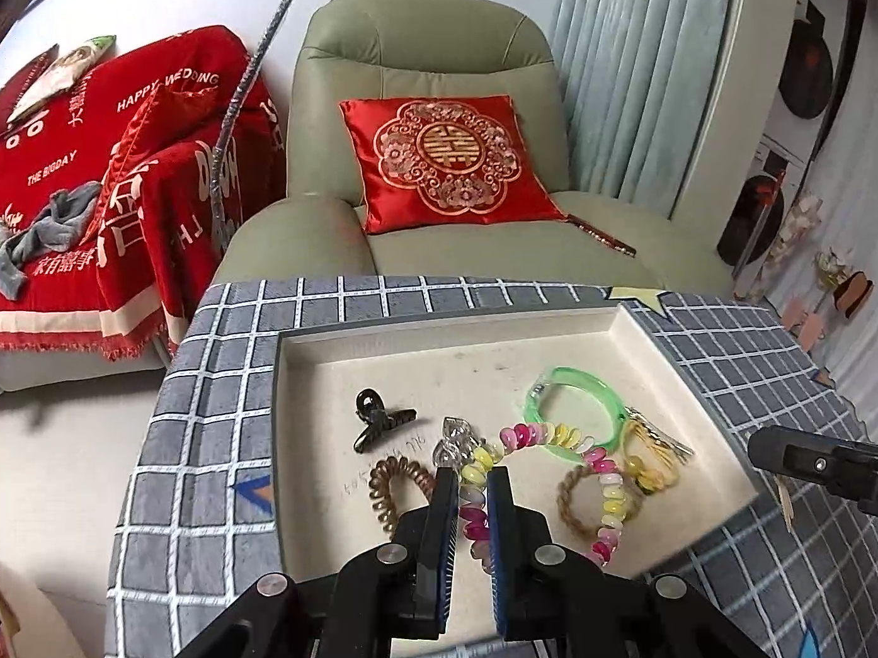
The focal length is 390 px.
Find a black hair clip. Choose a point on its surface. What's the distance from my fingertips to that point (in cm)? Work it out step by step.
Where the fingertips would meet: pixel (472, 480), depth ≈ 13.1 cm
Black hair clip: pixel (380, 421), depth ≈ 22.6 cm
Ahead = object depth − fingertip depth = 22.6 − 13.1 = 9.5 cm
Right of the fingertips ≈ -5.5 cm
Down from the fingertips ≈ -0.9 cm
Straight-line distance = √(ahead² + right² + down²) = √(9.5² + (-5.5)² + (-0.9)²) = 11.0 cm
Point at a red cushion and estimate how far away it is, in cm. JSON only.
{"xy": [436, 160], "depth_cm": 68.0}
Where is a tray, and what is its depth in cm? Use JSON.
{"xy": [474, 367], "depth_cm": 29.1}
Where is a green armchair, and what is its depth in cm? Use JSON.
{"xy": [393, 49], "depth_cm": 69.8}
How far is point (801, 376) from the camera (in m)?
0.376
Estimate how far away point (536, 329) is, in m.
0.323
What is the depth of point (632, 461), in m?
0.236
